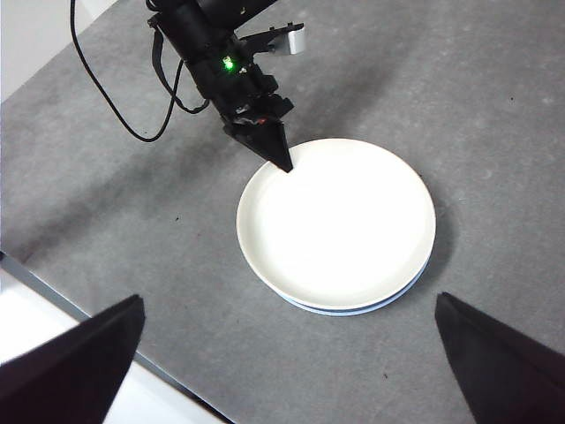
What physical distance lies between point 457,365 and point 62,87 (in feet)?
2.638

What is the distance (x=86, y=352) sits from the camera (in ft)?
0.306

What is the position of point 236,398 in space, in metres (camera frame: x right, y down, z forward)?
(-0.053, 0.185, 0.393)

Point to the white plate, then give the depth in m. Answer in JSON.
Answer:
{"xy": [336, 221], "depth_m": 0.451}

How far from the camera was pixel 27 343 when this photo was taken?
469 millimetres

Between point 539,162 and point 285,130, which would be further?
point 285,130

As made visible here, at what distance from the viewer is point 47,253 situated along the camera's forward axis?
533 mm

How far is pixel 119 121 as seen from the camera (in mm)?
641

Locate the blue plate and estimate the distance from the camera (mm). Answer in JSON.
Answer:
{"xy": [353, 312], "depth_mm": 394}

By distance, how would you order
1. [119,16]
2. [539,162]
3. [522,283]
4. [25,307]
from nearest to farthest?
[522,283]
[539,162]
[25,307]
[119,16]

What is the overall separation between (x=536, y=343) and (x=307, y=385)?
1.082 ft

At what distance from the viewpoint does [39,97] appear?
718mm

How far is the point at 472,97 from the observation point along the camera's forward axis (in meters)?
0.525

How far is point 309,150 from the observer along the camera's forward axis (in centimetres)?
48.3

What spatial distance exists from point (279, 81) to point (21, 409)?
0.591m

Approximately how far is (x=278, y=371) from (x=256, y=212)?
175mm

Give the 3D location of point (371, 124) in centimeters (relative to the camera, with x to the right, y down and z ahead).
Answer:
(11.0, -11.5, 53.5)

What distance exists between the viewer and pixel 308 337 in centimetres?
40.8

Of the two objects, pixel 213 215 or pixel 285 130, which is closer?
pixel 213 215
